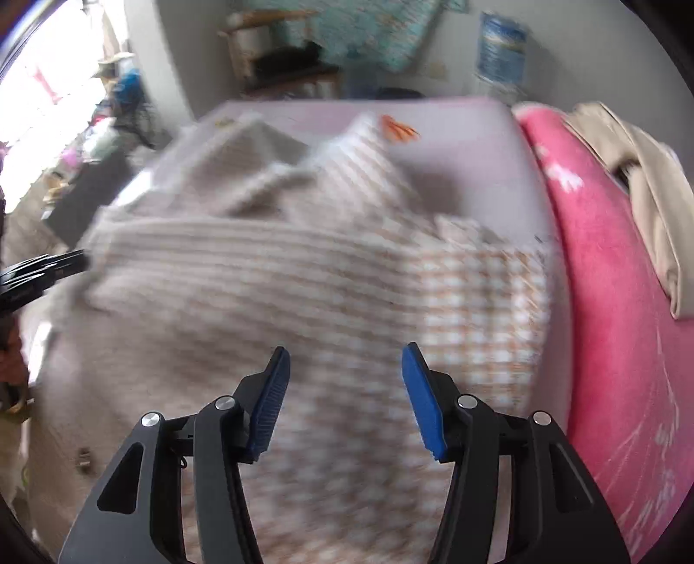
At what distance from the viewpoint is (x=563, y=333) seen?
132 mm

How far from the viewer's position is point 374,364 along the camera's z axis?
0.437 ft

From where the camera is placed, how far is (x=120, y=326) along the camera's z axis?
0.143 m

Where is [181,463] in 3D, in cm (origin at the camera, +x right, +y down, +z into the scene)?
(-5.4, 5.8, 6.1)

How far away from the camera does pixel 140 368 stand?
0.414ft

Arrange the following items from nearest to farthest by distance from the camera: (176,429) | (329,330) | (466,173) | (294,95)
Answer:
(176,429) < (329,330) < (466,173) < (294,95)

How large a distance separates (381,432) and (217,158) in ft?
0.948

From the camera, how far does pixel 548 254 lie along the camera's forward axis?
15.8cm

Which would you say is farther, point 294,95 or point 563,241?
point 294,95

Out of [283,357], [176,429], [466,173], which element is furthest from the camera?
[466,173]

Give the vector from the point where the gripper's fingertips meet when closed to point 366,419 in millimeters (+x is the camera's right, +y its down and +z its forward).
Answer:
(10, 29, -9)

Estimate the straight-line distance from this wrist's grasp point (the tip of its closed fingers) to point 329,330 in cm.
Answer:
2.0

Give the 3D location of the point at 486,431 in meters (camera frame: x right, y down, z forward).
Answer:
(0.041, 0.041, 0.061)

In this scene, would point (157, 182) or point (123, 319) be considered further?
point (157, 182)

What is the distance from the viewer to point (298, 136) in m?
0.321

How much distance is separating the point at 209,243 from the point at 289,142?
0.543ft

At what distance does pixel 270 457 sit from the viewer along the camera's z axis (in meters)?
0.106

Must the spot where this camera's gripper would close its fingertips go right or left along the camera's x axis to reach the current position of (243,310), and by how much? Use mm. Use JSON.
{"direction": "left", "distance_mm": 58}

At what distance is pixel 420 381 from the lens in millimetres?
90

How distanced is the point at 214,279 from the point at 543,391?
0.213 metres

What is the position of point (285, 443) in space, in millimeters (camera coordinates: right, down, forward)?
(-29, 76, 111)

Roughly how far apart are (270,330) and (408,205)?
126 millimetres

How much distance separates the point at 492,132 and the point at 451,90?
1.378 m

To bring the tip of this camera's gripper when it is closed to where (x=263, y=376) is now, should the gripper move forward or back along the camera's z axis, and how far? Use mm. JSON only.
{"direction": "back", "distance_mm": 38}

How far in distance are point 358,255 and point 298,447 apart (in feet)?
0.367

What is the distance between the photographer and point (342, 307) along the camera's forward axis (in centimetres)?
14.5

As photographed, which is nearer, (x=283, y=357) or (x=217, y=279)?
(x=283, y=357)
